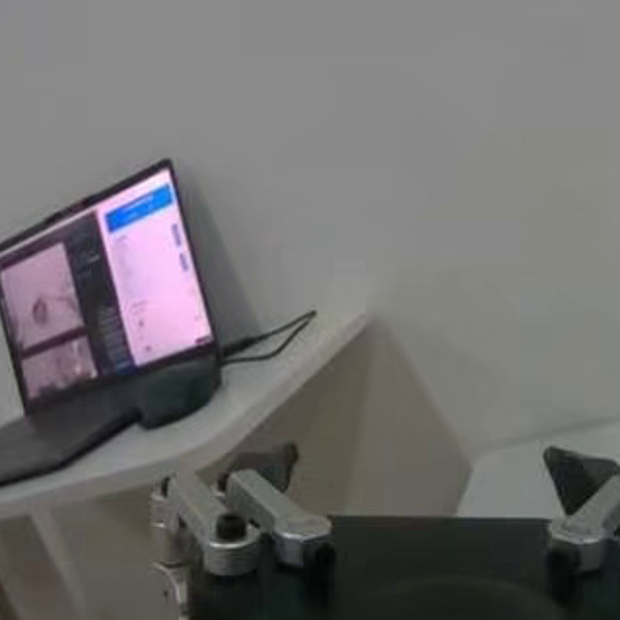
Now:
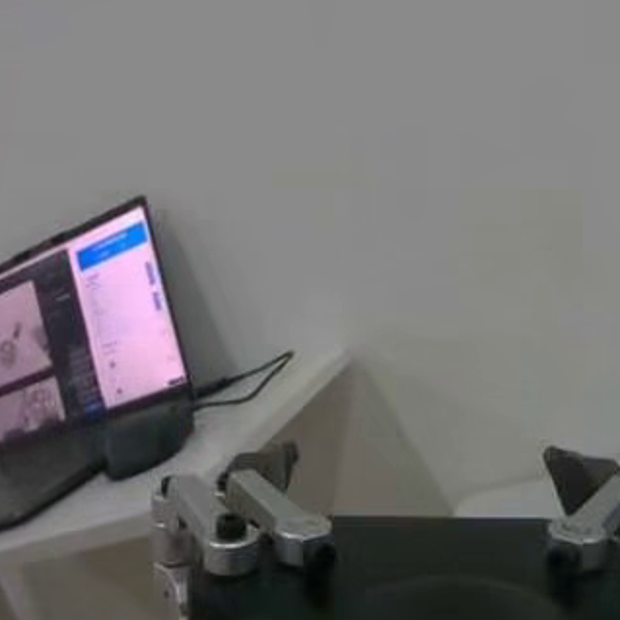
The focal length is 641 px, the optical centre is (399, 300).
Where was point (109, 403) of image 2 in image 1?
[139, 360]
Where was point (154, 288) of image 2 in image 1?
[181, 249]
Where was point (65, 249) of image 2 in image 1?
[94, 212]
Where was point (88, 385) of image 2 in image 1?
[118, 344]
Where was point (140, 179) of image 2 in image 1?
[165, 142]
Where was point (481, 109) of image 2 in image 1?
[500, 69]
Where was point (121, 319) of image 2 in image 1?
[148, 280]
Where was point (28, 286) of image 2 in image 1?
[58, 248]
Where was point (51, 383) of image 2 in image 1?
[82, 342]
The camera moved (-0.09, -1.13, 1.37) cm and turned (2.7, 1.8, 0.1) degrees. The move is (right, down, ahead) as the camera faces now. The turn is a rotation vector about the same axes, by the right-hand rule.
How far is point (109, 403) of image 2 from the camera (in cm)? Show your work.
Match in image 1: (139, 360)
Lens distortion: small
With the camera's turn undone = (139, 360) rotated by (-2.7, -1.8, -0.1) degrees = (114, 392)
Disparity in y = 392 - 403 = -11 px
Pixels from centre = 392 - 300 = 92 px
Depth = (focal length · move down - pixels from centre · move ahead) / disparity = (641 · (-1.13) - 92 · 1.37) / (-11) = (-724.33 - 126.04) / (-11) = -850.37 / (-11) = 77.3 cm
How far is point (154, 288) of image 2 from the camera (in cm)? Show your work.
Match in image 1: (181, 249)
Lens distortion: small
With the camera's turn undone = (181, 249) rotated by (-2.7, -1.8, -0.1) degrees = (159, 279)
Disparity in y = 279 - 288 = -9 px, too small to triangulate
Depth ≈ 74.8 cm
